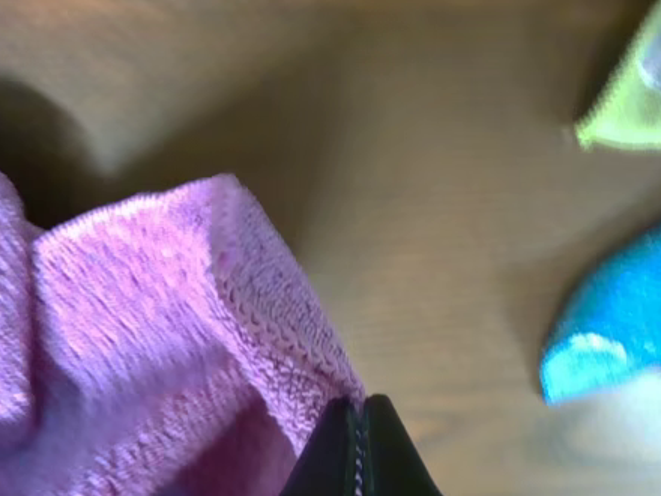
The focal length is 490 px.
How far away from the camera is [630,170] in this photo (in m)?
0.21

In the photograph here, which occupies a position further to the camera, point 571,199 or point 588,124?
point 571,199

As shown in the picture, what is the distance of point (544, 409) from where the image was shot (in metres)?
0.24

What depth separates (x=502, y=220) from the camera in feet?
0.68

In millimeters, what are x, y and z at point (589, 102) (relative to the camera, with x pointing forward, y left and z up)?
(198, -108, 60)

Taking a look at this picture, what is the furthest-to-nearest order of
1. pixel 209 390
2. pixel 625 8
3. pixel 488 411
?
pixel 488 411, pixel 625 8, pixel 209 390

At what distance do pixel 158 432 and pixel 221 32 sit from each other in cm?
13.8

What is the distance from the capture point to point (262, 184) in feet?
0.61

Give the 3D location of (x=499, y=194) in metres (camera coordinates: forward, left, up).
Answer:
(0.203, -0.072, 0.023)

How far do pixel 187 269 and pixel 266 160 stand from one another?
0.05 m

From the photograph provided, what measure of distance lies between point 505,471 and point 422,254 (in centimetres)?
13.2

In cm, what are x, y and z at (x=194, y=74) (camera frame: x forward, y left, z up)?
(17.1, 4.7, 6.0)

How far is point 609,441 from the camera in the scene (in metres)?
0.25

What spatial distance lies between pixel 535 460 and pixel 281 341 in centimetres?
19.8

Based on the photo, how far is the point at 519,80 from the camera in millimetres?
191

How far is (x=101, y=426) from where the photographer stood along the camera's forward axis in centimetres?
17.6

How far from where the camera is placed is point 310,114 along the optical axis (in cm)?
18.1

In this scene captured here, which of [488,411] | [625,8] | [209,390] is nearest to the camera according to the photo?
[209,390]

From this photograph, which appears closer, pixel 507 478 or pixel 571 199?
pixel 571 199

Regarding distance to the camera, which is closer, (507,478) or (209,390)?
(209,390)

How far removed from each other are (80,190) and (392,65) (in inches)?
4.78

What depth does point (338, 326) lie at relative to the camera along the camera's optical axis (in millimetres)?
208

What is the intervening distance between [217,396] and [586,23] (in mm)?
198
